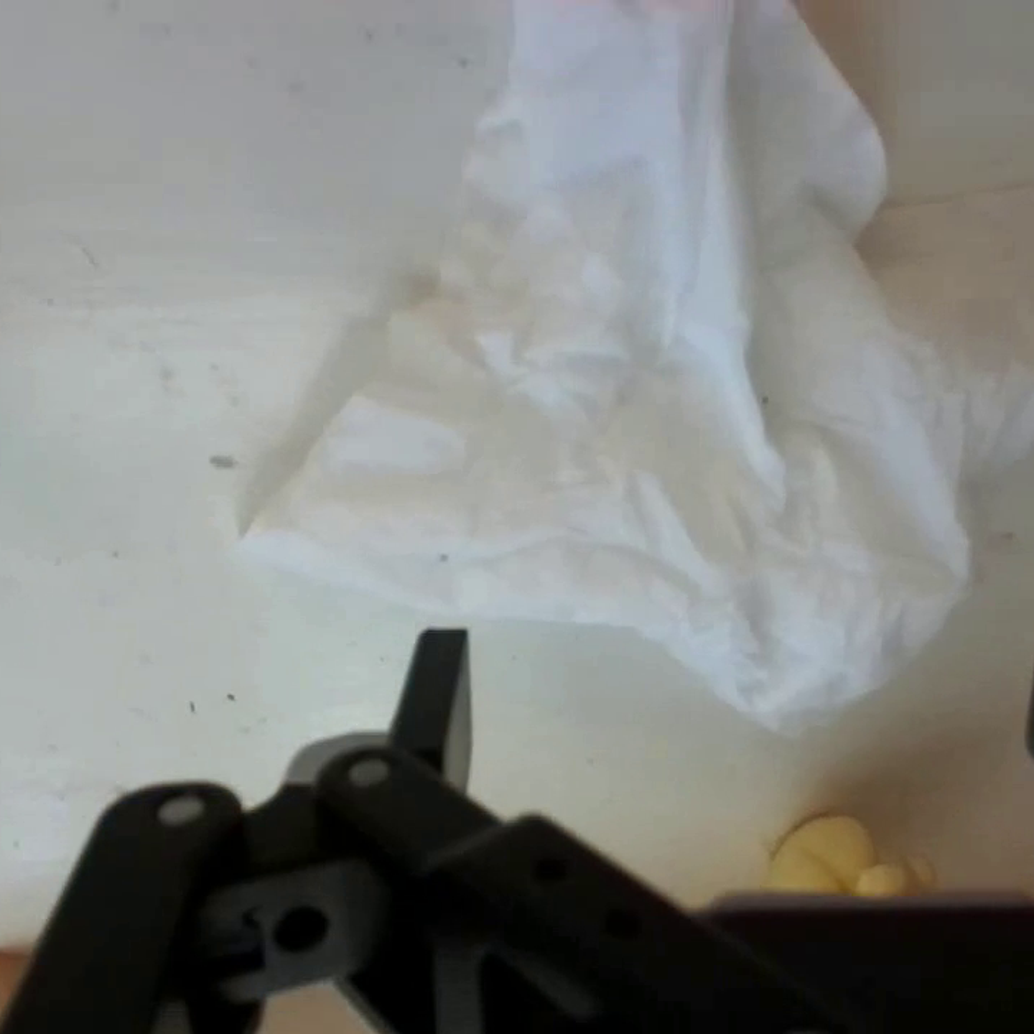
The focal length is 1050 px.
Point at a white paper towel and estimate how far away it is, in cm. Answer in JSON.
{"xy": [658, 447], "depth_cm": 26.4}
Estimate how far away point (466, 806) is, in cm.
11.1
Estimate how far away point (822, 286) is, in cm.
26.4
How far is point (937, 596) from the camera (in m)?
0.293
